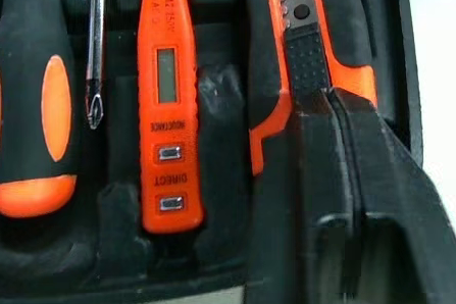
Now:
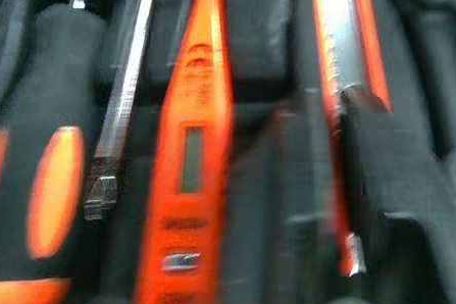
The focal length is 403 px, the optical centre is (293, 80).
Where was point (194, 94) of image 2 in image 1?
[161, 21]
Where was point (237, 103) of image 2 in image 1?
[196, 24]
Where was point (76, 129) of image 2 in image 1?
[62, 57]
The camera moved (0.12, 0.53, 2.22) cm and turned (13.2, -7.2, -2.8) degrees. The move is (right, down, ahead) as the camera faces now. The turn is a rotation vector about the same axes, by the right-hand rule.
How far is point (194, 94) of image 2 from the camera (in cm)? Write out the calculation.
In image 1: (161, 21)
Lens distortion: small
Without the rotation = (161, 21) rotated by (-13.2, 7.2, 2.8) degrees = (217, 110)
Disparity in x = 217 - 194 = 23 px
Pixels from centre = 217 - 293 = -76 px
Depth = (focal length * move right - pixels from centre * move ahead) / disparity = (403 * 0.12 - (-76) * 2.22) / 23 = (48.36 - (-168.72)) / 23 = 217.08 / 23 = 9.4 cm
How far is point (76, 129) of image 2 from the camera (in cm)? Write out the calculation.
In image 1: (62, 57)
Lens distortion: small
Without the rotation = (62, 57) rotated by (-13.2, 7.2, 2.8) degrees = (122, 140)
Disparity in x = 122 - 76 = 46 px
Pixels from centre = 122 - 293 = -171 px
Depth = (focal length * move right - pixels from centre * move ahead) / disparity = (403 * 0.12 - (-171) * 2.22) / 46 = (48.36 - (-379.62)) / 46 = 427.98 / 46 = 9.3 cm
